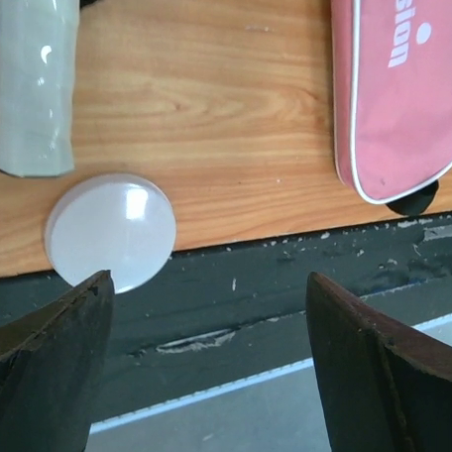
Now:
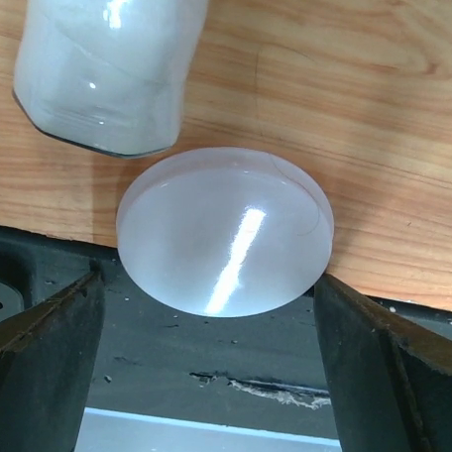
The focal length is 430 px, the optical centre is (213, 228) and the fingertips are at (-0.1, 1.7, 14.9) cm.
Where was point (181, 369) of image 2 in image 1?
[120, 352]
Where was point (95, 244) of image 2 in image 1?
[34, 271]
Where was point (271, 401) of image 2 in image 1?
[189, 354]
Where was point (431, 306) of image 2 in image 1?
[249, 239]
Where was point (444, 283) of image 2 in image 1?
[246, 220]
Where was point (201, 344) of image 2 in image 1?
[126, 326]
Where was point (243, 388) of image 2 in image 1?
[166, 351]
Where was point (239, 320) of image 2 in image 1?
[142, 294]
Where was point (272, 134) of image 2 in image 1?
[118, 162]
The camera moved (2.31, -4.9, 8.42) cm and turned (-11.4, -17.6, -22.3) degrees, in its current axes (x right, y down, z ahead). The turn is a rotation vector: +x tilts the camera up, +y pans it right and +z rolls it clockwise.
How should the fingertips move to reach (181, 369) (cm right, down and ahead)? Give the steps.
In image 1: (120, 352)
Lens distortion: small
Corrected for the turn = (120, 352) rotated by (11.4, 17.6, 22.3) degrees = (230, 246)
Shift in y = 246 - 369 = -123 px
Pixels from centre = 246 - 228 = 18 px
Depth = (focal length * move down - pixels from centre * move ahead) / shift = (430 * (-4.9) - 18 * 8.42) / (-123) = (-2107 - 151.56) / (-123) = -2258.56 / (-123) = 18.4 cm
Right of the camera = (x - centre x) * depth / focal length = (181 - 213) * 18.4 / 430 = -1.4 cm
Down from the camera = (y - centre y) * depth / focal length = (369 - 228) * 18.4 / 430 = 6.0 cm
Offset = (right, down, depth) - fingertips = (-1.4, 6.0, 18.4) - (-0.1, 1.7, 14.9) = (-1.3, 4.3, 3.5) cm
Between the fingers? no
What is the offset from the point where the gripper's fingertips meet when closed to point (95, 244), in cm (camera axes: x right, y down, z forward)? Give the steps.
In image 1: (34, 271)
Lens distortion: small
Corrected for the turn = (34, 271) rotated by (11.4, 17.6, 22.3) degrees = (185, 144)
Shift in y = 144 - 244 = -100 px
Pixels from centre = 144 - 228 = -84 px
Depth = (focal length * move down - pixels from centre * move ahead) / shift = (430 * (-4.9) - (-84) * 8.42) / (-100) = (-2107 - (-707.28)) / (-100) = -1399.72 / (-100) = 14.0 cm
Right of the camera = (x - centre x) * depth / focal length = (95 - 213) * 14.0 / 430 = -3.8 cm
Down from the camera = (y - centre y) * depth / focal length = (244 - 228) * 14.0 / 430 = 0.5 cm
Offset = (right, down, depth) - fingertips = (-3.8, 0.5, 14.0) - (-0.1, 1.7, 14.9) = (-3.7, -1.2, -0.9) cm
Between the fingers? maybe
